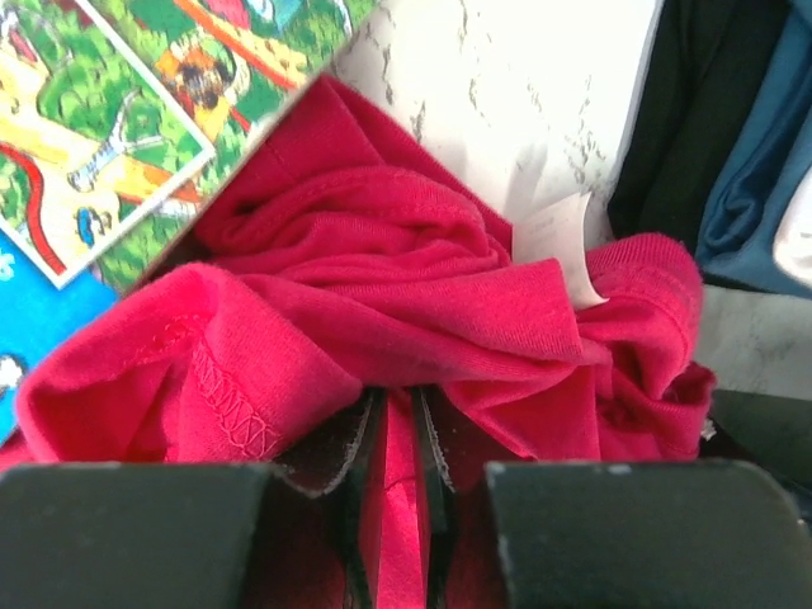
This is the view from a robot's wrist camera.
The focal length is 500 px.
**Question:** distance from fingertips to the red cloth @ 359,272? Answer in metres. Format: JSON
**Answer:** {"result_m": 0.049}

